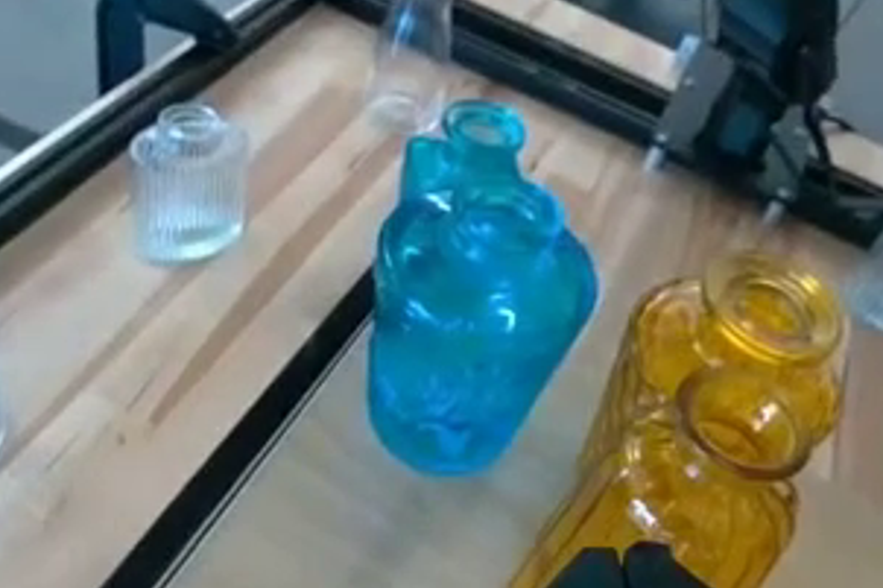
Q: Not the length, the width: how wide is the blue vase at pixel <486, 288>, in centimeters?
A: Something like 6cm.
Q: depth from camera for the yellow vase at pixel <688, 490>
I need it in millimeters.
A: Roughly 233mm from the viewpoint.
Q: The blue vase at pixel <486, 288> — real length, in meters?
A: It comes to about 0.10m.
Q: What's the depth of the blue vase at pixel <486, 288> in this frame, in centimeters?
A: I'd say 28cm.
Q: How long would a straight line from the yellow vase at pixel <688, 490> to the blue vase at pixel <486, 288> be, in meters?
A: About 0.09m, straight-line.
